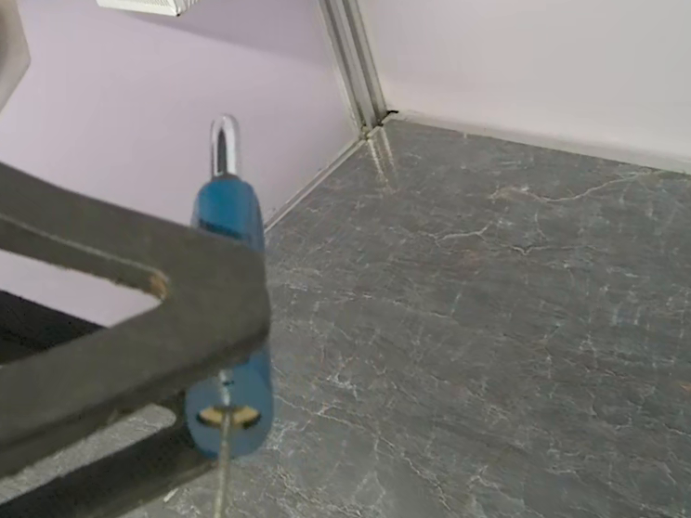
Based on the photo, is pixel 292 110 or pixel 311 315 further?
pixel 292 110

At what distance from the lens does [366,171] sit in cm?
74.4

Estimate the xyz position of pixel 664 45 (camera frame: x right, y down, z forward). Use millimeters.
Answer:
(254, -169, 591)

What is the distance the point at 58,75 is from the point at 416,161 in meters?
0.398

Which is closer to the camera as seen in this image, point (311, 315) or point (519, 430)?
point (519, 430)

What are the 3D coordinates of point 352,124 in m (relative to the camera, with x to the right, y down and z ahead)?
(0.002, -0.169, 0.850)

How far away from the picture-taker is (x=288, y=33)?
2.435 feet

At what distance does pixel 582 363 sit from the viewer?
50.0 centimetres

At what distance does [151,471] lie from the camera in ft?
0.388

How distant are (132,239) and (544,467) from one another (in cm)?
41.1

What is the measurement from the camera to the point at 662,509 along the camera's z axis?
419 millimetres

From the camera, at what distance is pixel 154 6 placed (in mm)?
470

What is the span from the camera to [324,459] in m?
0.491

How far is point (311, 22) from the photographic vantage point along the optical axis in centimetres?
76.3

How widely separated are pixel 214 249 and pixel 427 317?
48.0 cm

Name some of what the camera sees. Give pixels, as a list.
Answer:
- key (224, 468)

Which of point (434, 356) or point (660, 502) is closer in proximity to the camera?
point (660, 502)

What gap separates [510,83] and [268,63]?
0.861ft
